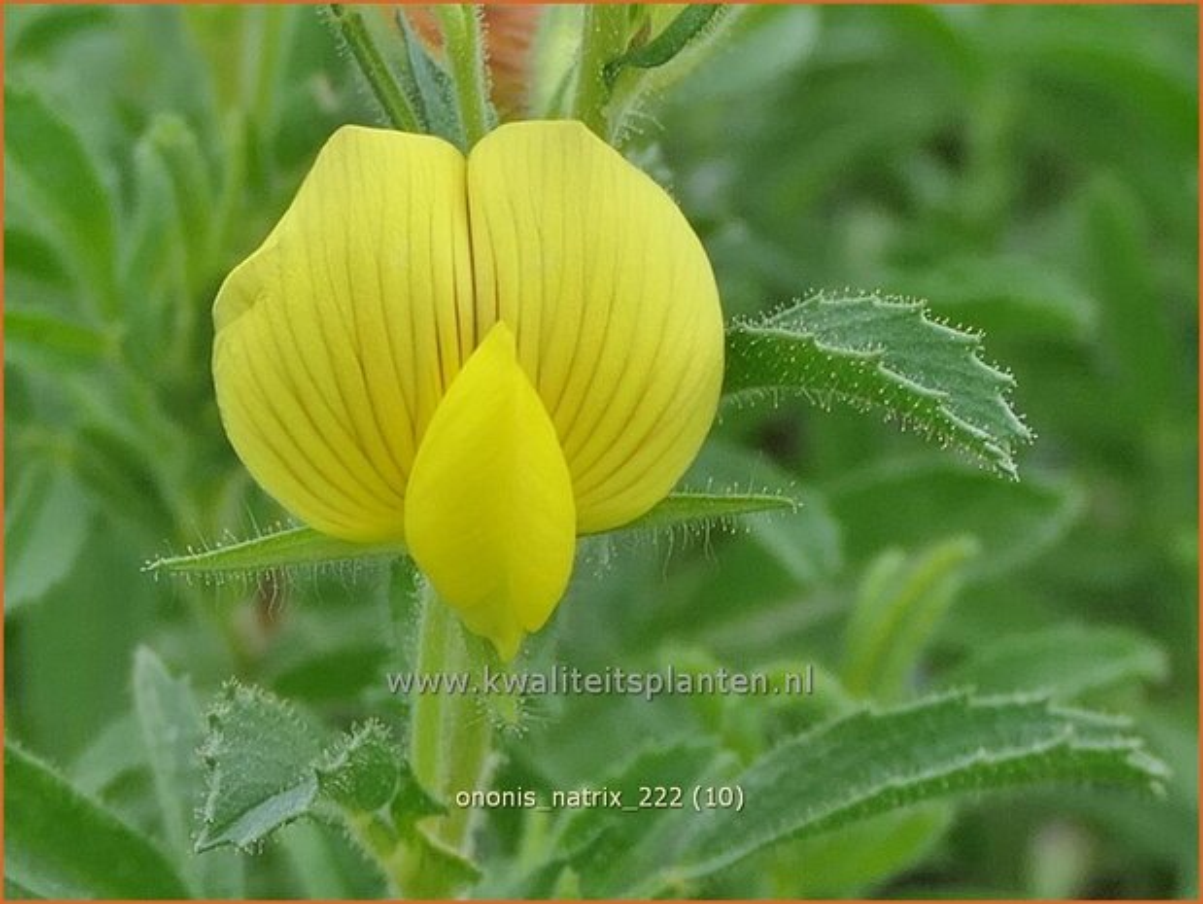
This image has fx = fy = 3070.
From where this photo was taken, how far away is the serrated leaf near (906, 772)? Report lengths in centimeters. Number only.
11.0
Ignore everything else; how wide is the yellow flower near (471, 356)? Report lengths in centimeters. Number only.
1.5
